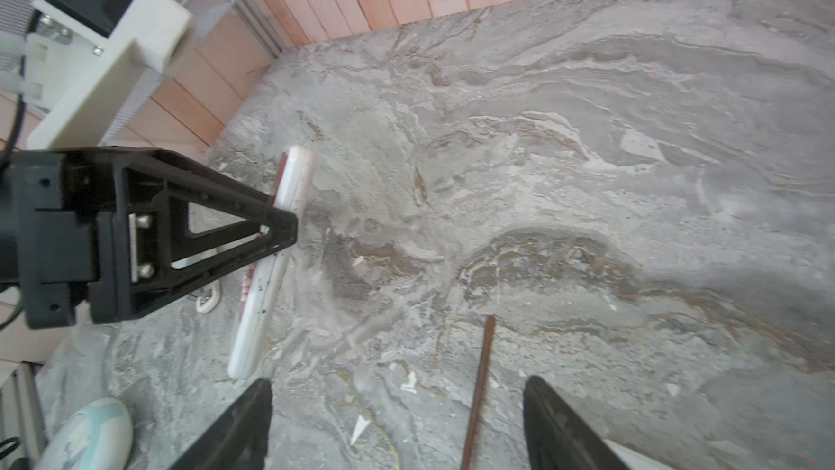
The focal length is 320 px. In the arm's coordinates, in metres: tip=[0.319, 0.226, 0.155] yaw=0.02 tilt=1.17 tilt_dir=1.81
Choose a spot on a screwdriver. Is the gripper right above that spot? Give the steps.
Screwdriver: at (477, 392)
Where the gripper would land: (496, 433)
Offset right in the picture ≈ -0.007 m
Offset up in the picture ≈ 0.020 m
Picture right, in the arm's axes = (cos(yaw), sin(yaw)) = (cos(0.02), sin(0.02)) = (1.000, 0.020)
Picture up, in the arm's axes = (-sin(yaw), cos(yaw)) = (-0.020, 1.000)
Move = offset right * picture right + offset up * picture up = -0.007 * (1.000, 0.020) + 0.020 * (-0.020, 1.000) = (-0.007, 0.020) m
Target = tip + move = (0.319, 0.226) + (-0.007, 0.020) = (0.312, 0.246) m
Distance to move = sqrt((-0.007)^2 + 0.020^2) = 0.021 m
Lined up (within 0.02 m)? 0.021 >= 0.02, so no
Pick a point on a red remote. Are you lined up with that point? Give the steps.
Red remote: at (263, 280)
Where the gripper would land: (496, 433)
Offset right in the picture ≈ -0.092 m
Offset up in the picture ≈ 0.065 m
Picture right, in the arm's axes = (cos(yaw), sin(yaw)) = (cos(0.02), sin(0.02)) = (1.000, 0.020)
Picture up, in the arm's axes = (-sin(yaw), cos(yaw)) = (-0.020, 1.000)
Move = offset right * picture right + offset up * picture up = -0.092 * (1.000, 0.020) + 0.065 * (-0.020, 1.000) = (-0.093, 0.063) m
Target = tip + move = (0.319, 0.226) + (-0.093, 0.063) = (0.226, 0.289) m
Distance to move = sqrt((-0.093)^2 + 0.063^2) = 0.112 m
Lined up (within 0.02 m)? 0.112 >= 0.02, so no
